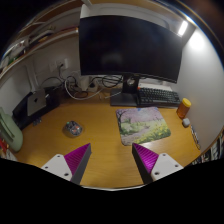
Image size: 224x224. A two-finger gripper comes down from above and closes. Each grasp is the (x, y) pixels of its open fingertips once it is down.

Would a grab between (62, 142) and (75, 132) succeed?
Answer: No

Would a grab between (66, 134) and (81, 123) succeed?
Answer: Yes

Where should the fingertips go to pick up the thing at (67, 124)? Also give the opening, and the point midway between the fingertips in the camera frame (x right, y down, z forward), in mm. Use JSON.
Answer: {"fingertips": [[68, 134], [80, 124]], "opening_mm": 79, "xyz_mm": [-176, 81, 374]}

